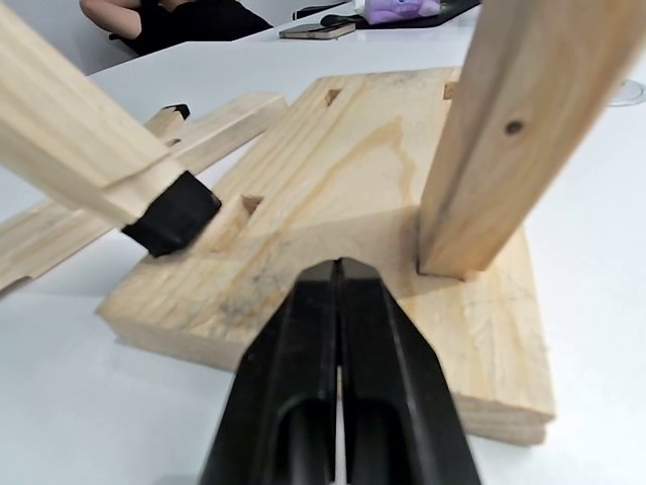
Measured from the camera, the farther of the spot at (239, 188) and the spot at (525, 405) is the spot at (239, 188).
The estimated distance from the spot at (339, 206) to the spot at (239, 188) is 6.1 cm.
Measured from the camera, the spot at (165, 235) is 12.6 cm away.
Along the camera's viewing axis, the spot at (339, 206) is 13.8 cm out.
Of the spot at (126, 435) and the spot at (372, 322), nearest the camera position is the spot at (372, 322).
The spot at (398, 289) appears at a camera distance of 10.3 cm.
